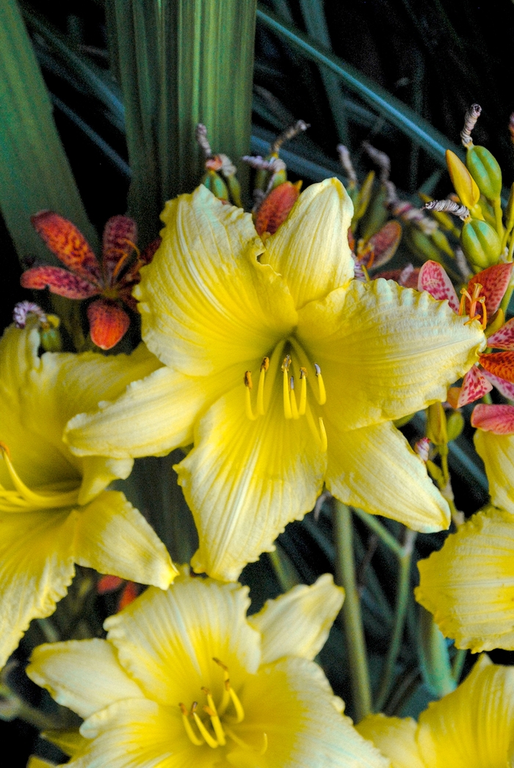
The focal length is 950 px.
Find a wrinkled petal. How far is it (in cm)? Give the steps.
Location: (247, 481)
Edge pixels: (216, 578), (272, 361)
Span in the image = sqrt((272 - 216)^2 + (578 - 361)^2) = 224 px
Physical span: about 7.5 cm
Distance = focal length * physical span / span in the image = 950 * 7.5 / 224 = 31.8 cm
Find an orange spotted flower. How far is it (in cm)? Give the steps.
Location: (93, 272)
Edge pixels: (44, 211), (130, 321)
Span in the image = sqrt((130 - 44)^2 + (321 - 211)^2) = 140 px
Physical span: about 5.0 cm
Distance = focal length * physical span / span in the image = 950 * 5.0 / 140 = 33.9 cm
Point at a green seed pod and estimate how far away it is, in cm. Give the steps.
Location: (484, 171)
Edge pixels: (471, 145), (497, 199)
Span in the image = sqrt((497 - 471)^2 + (199 - 145)^2) = 60 px
Physical span: about 2.0 cm
Distance = focal length * physical span / span in the image = 950 * 2.0 / 60 = 31.7 cm
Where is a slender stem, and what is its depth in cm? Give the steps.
Location: (351, 611)
Edge pixels: (338, 501), (363, 716)
Span in the image = sqrt((363 - 338)^2 + (716 - 501)^2) = 216 px
Physical span: about 8.6 cm
Distance = focal length * physical span / span in the image = 950 * 8.6 / 216 = 37.8 cm
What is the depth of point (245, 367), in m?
0.34
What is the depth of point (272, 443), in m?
0.33
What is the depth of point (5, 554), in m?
0.33
